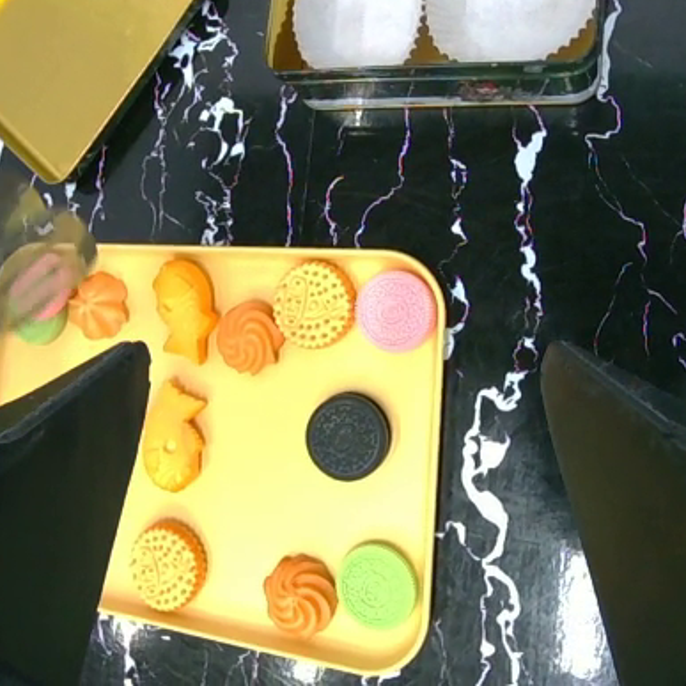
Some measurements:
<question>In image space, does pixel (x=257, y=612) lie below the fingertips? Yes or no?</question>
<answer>Yes.</answer>
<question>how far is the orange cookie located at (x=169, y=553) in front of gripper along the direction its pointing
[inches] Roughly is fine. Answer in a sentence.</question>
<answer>The approach depth from the fingertips to the orange cookie located at (x=169, y=553) is about 2in.</answer>
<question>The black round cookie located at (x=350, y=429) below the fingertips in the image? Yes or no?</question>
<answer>Yes.</answer>
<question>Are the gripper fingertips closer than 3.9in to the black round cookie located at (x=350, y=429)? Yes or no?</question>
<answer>no</answer>
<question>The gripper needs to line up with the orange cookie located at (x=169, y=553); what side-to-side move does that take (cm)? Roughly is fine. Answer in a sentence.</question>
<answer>The horizontal offset in the image from the tool tip to the orange cookie located at (x=169, y=553) is 10cm to the left.</answer>
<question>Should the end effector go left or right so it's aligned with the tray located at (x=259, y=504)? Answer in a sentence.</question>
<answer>To grasp the tray located at (x=259, y=504), the jaws have to slide left.</answer>
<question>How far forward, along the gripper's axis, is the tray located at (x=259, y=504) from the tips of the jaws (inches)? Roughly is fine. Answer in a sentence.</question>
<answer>Along where the gripper points, the separation between its tips and the tray located at (x=259, y=504) is 3in.</answer>
